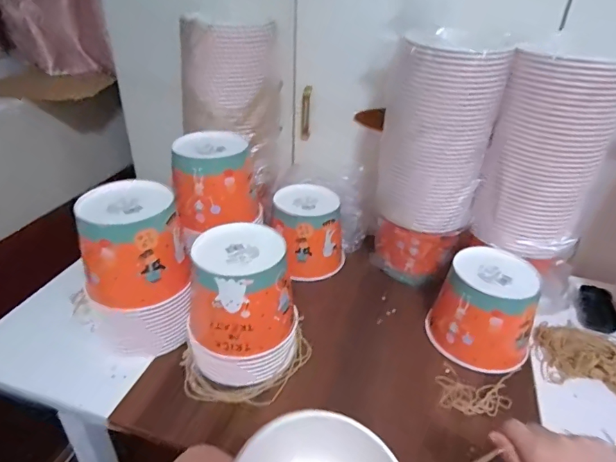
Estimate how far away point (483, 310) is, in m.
0.62
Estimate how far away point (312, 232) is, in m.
0.78
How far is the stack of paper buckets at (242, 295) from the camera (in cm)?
62.4
